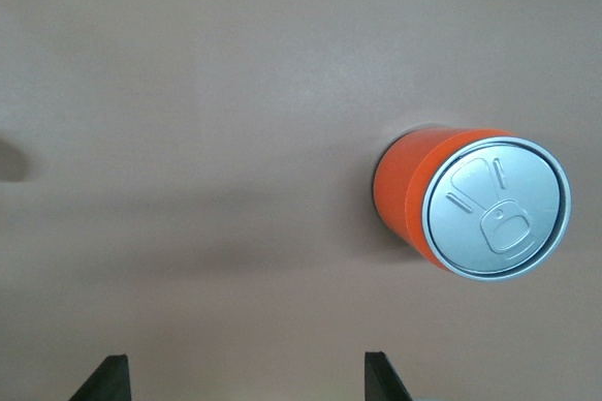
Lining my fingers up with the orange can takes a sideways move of 238 mm right.
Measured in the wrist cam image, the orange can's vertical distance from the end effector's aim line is 44 mm up.
